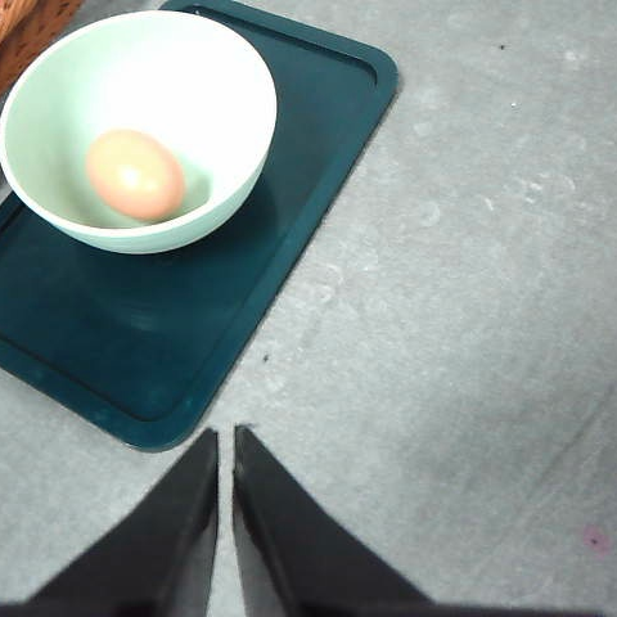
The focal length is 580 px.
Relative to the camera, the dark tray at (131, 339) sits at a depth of 29.6 centimeters.
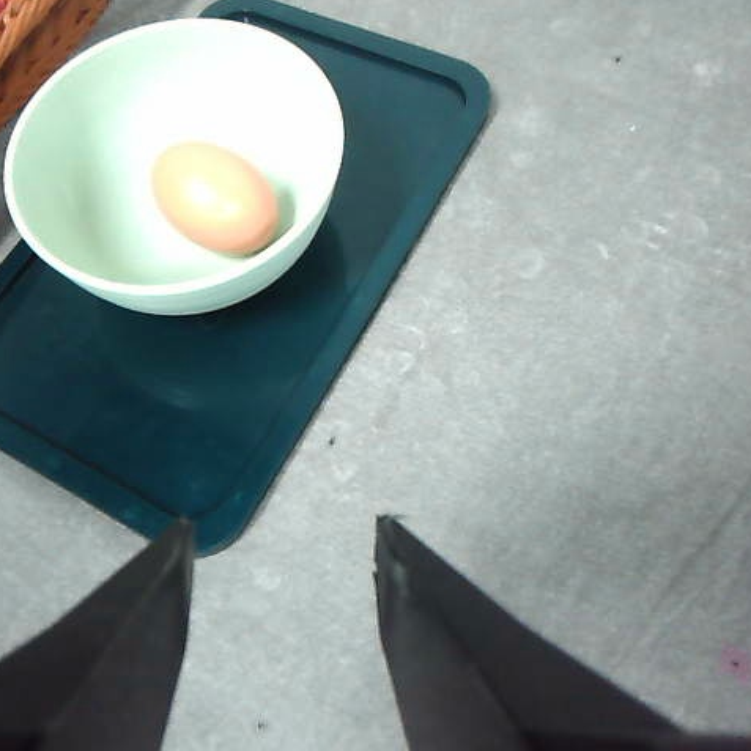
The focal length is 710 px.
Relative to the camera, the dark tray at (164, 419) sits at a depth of 29.8 centimeters.
